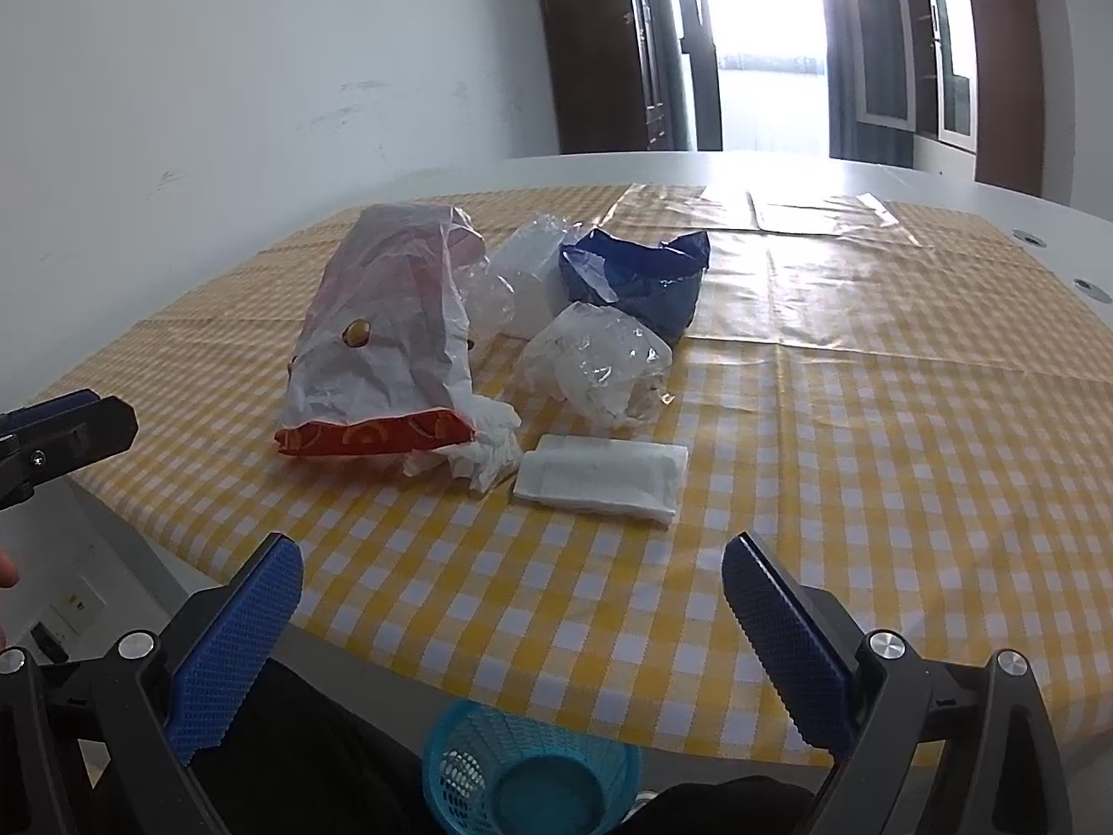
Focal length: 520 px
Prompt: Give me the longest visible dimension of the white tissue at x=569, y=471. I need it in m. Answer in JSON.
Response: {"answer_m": 0.075}

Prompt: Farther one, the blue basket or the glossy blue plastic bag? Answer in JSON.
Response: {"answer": "blue basket"}

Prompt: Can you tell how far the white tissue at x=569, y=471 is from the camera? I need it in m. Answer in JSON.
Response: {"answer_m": 0.234}

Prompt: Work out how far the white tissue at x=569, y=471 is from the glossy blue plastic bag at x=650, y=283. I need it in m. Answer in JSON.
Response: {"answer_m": 0.129}

